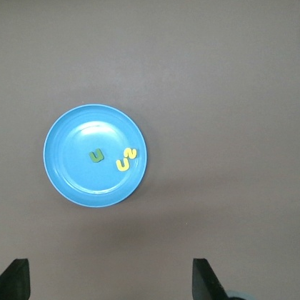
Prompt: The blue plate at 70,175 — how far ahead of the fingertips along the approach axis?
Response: 0.386 m.

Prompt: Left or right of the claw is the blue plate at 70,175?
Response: Left.

